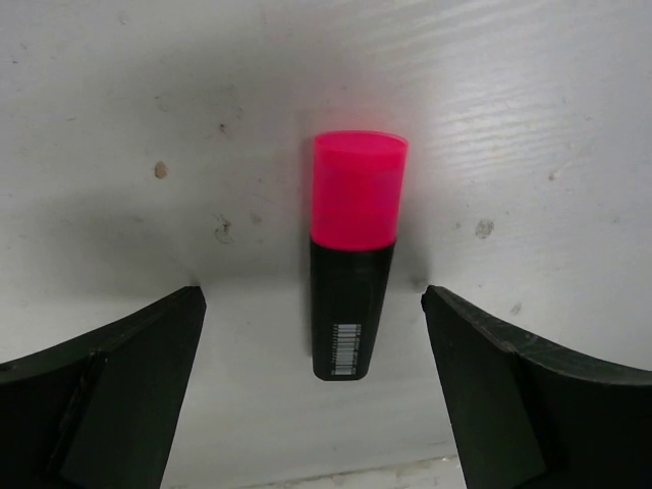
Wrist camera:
The real-world width of the pink-capped highlighter is close to 2.6 centimetres.
The depth at the pink-capped highlighter is 10.6 centimetres.
